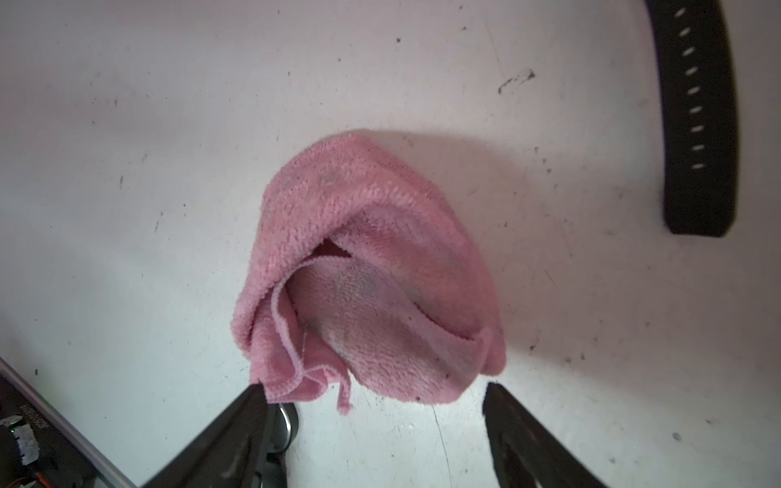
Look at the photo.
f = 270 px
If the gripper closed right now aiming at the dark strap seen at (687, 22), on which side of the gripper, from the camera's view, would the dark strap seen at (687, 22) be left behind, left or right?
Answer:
Right.
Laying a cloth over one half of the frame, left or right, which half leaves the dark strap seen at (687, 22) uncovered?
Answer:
Left.
